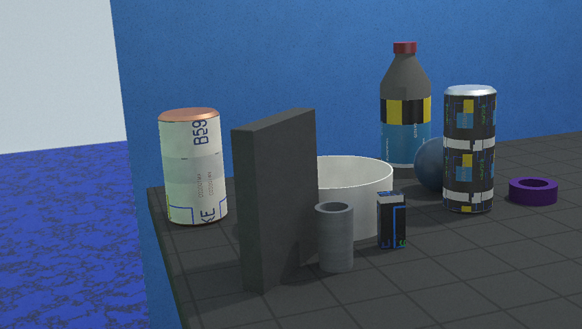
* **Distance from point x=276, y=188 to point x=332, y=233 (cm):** 6
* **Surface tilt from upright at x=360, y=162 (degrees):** 2
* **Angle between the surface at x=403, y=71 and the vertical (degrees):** 30
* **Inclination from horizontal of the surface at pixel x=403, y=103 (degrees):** 90
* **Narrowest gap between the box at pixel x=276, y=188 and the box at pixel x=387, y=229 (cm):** 5
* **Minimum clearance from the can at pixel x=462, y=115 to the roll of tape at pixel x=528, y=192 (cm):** 3
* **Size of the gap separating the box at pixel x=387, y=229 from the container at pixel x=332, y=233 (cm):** 4
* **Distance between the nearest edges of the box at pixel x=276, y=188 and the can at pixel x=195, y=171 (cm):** 12
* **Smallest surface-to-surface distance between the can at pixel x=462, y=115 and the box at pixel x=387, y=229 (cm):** 10
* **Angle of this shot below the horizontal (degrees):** 15
